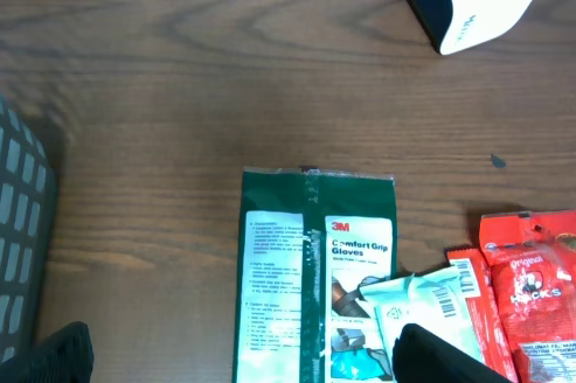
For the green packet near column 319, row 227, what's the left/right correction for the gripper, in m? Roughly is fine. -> right: 0.07
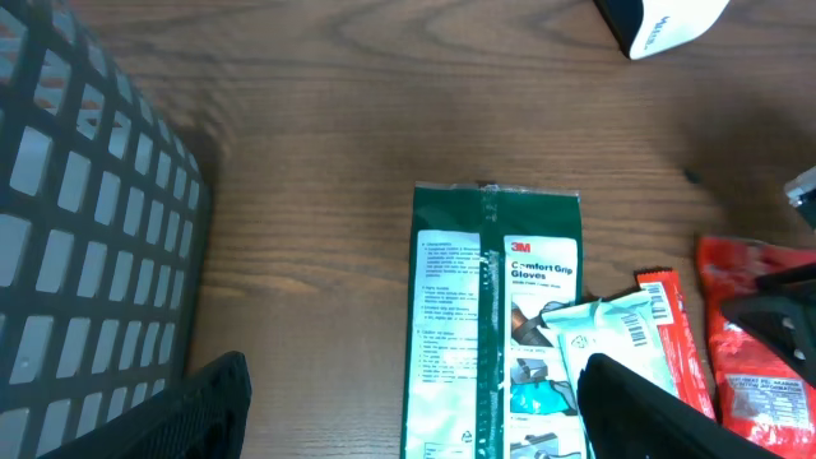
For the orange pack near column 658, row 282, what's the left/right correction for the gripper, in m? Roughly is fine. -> right: 0.19
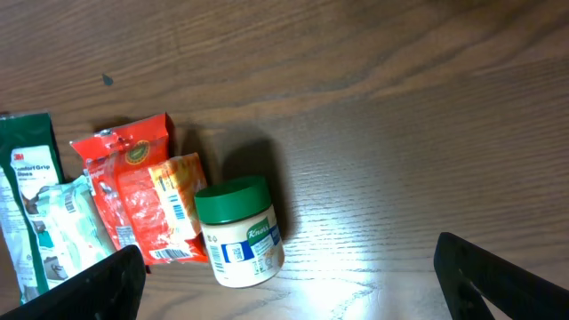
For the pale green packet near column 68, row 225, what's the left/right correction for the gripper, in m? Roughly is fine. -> left: 0.26
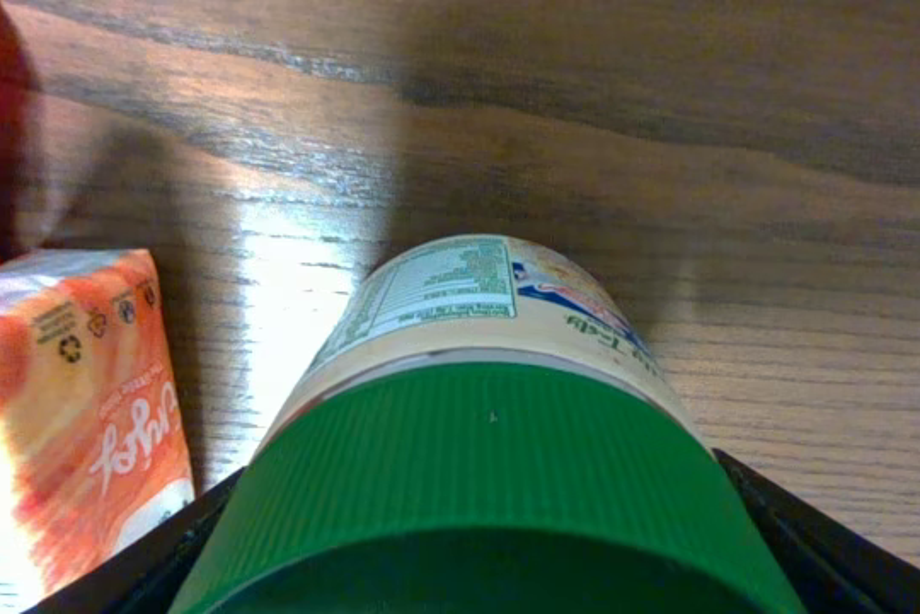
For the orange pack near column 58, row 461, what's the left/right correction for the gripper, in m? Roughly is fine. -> left: 0.07
